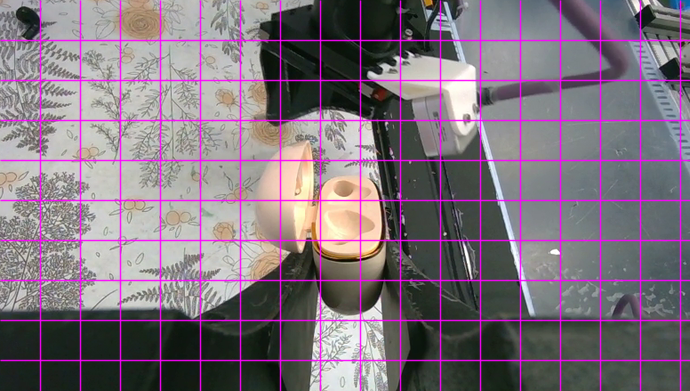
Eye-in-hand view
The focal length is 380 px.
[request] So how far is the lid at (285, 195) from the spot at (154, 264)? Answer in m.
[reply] 0.249
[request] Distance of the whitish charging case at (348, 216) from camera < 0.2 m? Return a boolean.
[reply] true
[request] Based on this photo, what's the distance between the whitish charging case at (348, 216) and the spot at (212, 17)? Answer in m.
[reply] 0.385
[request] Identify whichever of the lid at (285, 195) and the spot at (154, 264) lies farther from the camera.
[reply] spot at (154, 264)
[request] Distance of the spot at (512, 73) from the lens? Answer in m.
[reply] 0.509
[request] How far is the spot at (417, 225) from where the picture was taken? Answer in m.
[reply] 0.388
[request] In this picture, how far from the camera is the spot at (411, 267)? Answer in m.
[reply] 0.112
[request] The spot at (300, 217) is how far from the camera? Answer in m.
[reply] 0.118
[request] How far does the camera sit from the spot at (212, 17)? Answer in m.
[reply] 0.420
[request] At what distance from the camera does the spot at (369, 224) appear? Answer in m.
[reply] 0.120
